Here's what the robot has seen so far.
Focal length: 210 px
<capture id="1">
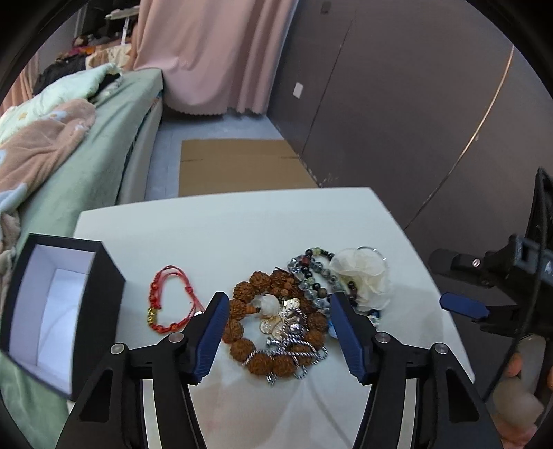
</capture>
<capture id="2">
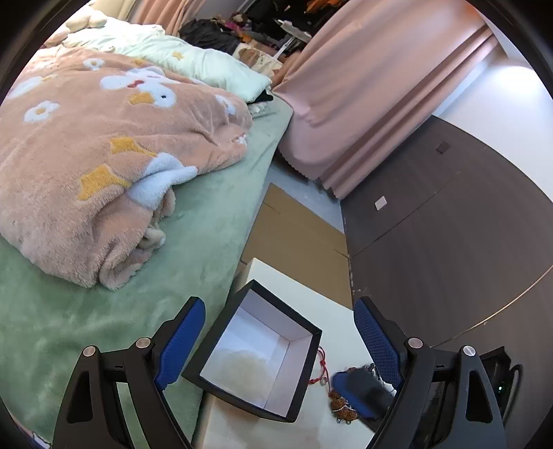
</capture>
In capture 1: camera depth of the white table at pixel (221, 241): 21.1 cm.
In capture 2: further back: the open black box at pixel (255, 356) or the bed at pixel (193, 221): The bed.
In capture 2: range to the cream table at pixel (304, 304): 32.1 cm.
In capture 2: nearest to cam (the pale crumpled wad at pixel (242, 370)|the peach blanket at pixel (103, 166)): The peach blanket.
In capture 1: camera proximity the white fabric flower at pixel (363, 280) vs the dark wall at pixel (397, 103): The white fabric flower.
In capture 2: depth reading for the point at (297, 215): 131.6 cm.
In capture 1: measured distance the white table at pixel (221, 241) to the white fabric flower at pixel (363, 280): 14.5 cm.
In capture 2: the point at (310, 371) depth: 19.1 cm.
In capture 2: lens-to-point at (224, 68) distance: 53.3 cm.
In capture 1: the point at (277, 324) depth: 16.5 cm.
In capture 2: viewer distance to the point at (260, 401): 18.7 cm.
